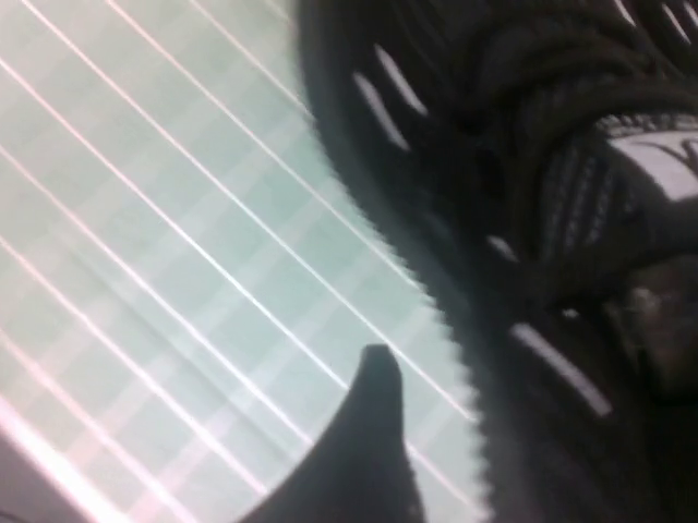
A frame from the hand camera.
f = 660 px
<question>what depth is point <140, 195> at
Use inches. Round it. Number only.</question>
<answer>19</answer>
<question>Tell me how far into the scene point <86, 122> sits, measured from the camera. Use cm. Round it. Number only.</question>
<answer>48</answer>
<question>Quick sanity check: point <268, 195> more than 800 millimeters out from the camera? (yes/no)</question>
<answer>no</answer>
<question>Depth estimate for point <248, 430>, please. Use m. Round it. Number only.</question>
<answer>0.43</answer>
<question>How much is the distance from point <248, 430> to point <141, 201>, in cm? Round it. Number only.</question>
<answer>18</answer>
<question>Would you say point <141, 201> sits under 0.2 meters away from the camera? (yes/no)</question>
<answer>no</answer>
